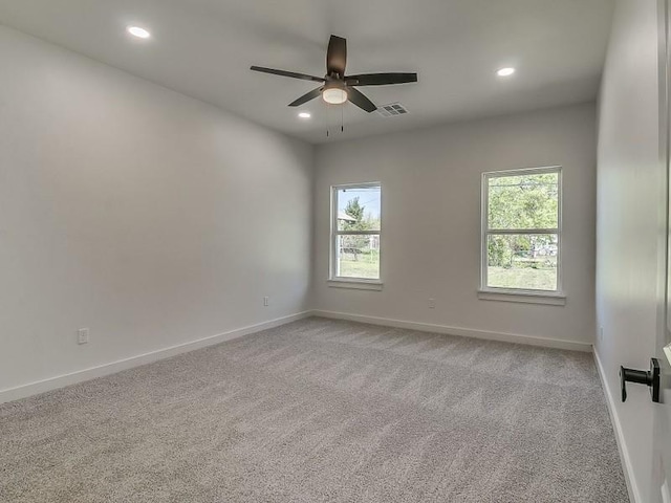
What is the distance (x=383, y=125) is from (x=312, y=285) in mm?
2752

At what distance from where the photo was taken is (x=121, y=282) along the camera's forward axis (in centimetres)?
340

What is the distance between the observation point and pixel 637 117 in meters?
1.70

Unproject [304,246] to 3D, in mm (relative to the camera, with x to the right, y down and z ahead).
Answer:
(-502, -77, 5852)

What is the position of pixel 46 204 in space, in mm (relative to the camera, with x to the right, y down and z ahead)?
(-2335, -377, 2914)

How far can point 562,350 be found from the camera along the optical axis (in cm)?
415

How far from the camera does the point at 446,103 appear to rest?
4.16 metres

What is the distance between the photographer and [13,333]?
2744 millimetres

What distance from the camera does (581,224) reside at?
13.5ft

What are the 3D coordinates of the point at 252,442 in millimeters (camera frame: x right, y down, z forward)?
(-503, 1156, 2178)

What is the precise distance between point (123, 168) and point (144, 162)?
224 mm

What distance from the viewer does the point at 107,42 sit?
2.93m

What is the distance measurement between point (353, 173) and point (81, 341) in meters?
4.07

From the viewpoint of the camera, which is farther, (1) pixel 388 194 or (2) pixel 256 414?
(1) pixel 388 194

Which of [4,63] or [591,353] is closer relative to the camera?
[4,63]

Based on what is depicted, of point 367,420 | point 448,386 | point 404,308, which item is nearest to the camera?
point 367,420

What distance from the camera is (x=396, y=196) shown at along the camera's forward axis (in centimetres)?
528

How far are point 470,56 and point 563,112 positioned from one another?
1.83 meters

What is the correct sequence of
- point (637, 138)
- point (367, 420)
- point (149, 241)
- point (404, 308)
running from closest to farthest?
point (637, 138) < point (367, 420) < point (149, 241) < point (404, 308)

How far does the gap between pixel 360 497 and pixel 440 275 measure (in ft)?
11.7

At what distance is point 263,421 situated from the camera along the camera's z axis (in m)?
2.44

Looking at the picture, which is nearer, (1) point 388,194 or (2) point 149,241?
(2) point 149,241

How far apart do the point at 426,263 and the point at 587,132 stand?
2.39 m
